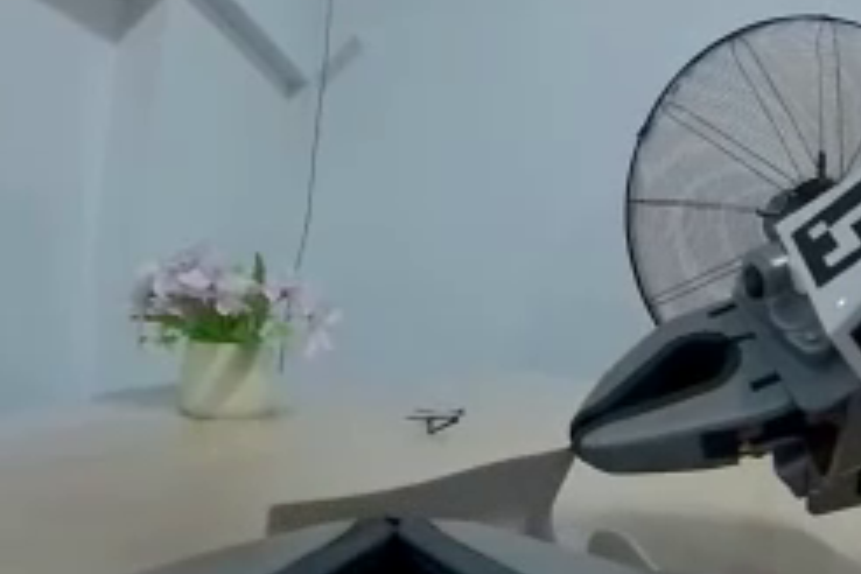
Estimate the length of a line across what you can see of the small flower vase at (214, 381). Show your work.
Actual size ≈ 10.0 cm
Endpoints: (180, 381), (274, 381)
Apparent size = 274 - 180 = 94 px
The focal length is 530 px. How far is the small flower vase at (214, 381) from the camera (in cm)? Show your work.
Depth = focal length × actual size / apparent size = 530 × 10.0 / 94 = 56.4 cm
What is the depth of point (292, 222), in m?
1.61
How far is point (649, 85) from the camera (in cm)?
147.7
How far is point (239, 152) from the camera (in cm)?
126.6
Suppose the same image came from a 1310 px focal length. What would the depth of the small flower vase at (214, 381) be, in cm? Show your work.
Depth = focal length × actual size / apparent size = 1310 × 10.0 / 94 = 139.4 cm
